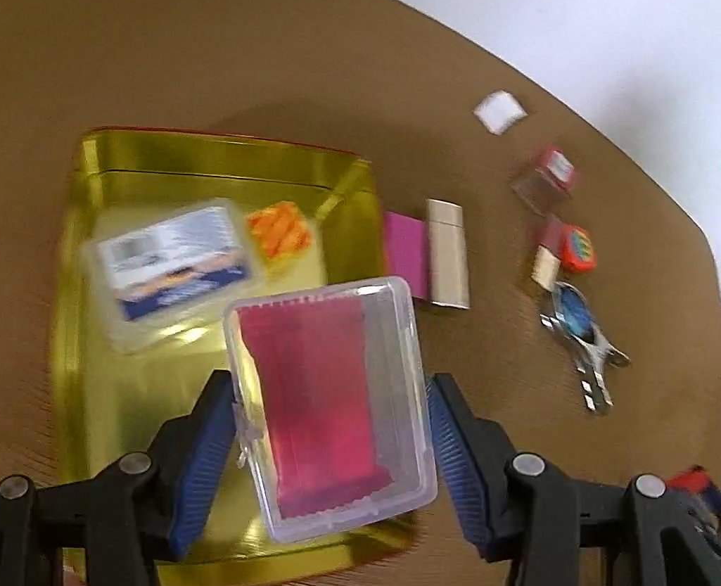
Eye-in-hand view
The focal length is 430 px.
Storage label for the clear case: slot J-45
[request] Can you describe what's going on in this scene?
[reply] A black two-fingered gripper is holding a clear plastic case with something pinkish-red inside, above a shiny gold tray. The tray already holds another clear container with a white and blue label and a small orange item. More small objects lie on the brown surface to the right.
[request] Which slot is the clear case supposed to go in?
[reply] The clear case should go in slot J-45.
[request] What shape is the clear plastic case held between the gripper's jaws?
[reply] Rectangular with rounded corners
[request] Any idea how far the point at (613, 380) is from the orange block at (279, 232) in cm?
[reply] 36.2 cm
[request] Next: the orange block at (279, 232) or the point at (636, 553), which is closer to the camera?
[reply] The point at (636, 553)
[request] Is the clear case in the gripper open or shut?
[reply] The clear case looks shut.
